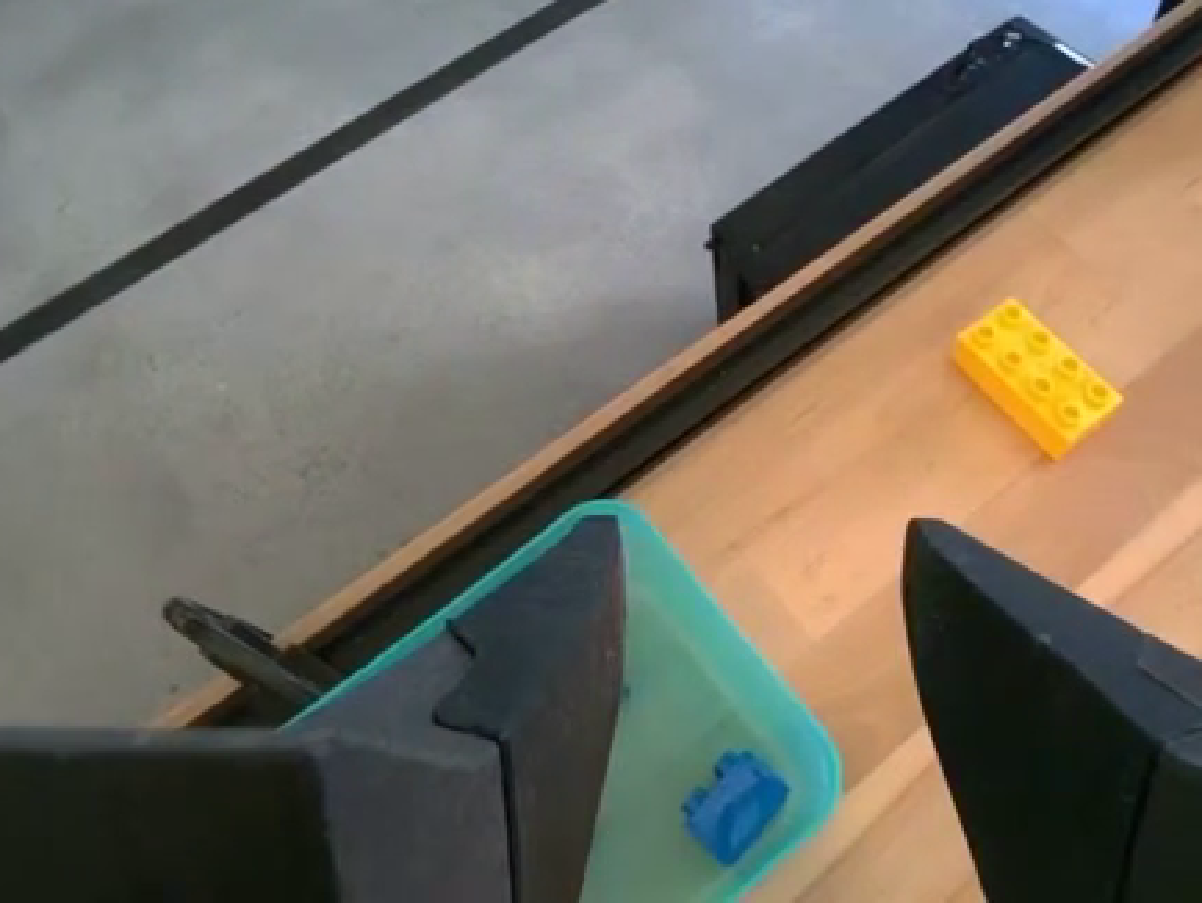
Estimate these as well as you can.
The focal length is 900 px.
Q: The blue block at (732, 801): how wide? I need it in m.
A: Close to 0.021 m.
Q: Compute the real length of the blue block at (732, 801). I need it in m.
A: Somewhere around 0.032 m.
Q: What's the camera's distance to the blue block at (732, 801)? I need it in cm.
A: The depth is 27.1 cm.
